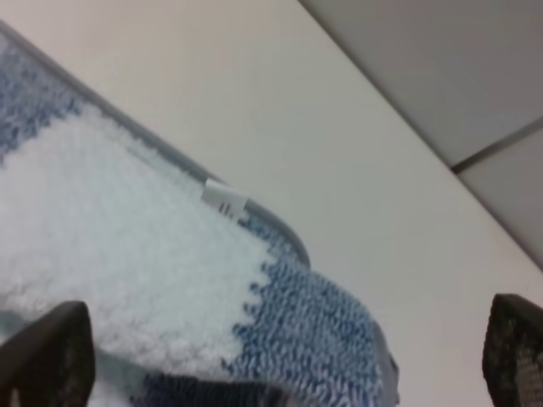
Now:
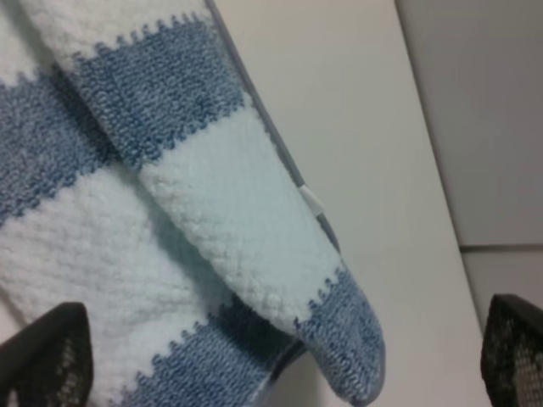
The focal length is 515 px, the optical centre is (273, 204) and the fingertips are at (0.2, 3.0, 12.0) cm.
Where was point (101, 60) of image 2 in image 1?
out of view
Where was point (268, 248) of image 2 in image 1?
[145, 280]
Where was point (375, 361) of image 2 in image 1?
[369, 364]
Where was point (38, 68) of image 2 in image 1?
out of view
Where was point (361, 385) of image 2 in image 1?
out of view
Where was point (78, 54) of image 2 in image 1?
out of view
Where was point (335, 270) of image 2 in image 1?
[261, 267]
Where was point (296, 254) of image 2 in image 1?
[193, 271]
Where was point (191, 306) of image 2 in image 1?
[99, 400]
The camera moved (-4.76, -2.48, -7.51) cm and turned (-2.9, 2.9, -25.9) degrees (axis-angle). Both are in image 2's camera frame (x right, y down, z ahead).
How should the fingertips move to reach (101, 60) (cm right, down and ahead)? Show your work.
Match in image 1: out of view, so can't triangulate
Estimated depth ≈ 20.7 cm
Right of the camera = (x - centre x) × depth / focal length = (101 - 273) × 20.7 / 515 = -6.9 cm
Down from the camera = (y - centre y) × depth / focal length = (60 - 204) × 20.7 / 515 = -5.8 cm
From the fingertips = (right, down, depth) - fingertips = (-6.9, -5.8, 20.7) - (0.2, 3.0, 12.0) = (-7.1, -8.8, 8.7) cm
Between the fingers? no
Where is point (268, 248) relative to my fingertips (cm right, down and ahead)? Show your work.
Match in image 1: (145, 280)
Lens distortion: small
Without the rotation = (145, 280) rotated by (2.9, -2.9, 25.9) degrees = (103, 185)
Shift in x = 103 - 268 = -165 px
Pixels from centre = 103 - 273 = -170 px
Depth = (focal length × move right - pixels from centre × move ahead) / shift = (515 × (-4.76) - (-170) × (-7.51)) / (-165) = (-2451.4 - 1276.7) / (-165) = -3728.1 / (-165) = 22.6 cm
Right of the camera = (x - centre x) × depth / focal length = (268 - 273) × 22.6 / 515 = -0.2 cm
Down from the camera = (y - centre y) × depth / focal length = (248 - 204) × 22.6 / 515 = 1.9 cm
From the fingertips = (right, down, depth) - fingertips = (-0.2, 1.9, 22.6) - (0.2, 3.0, 12.0) = (-0.4, -1.1, 10.6) cm
Between the fingers? no
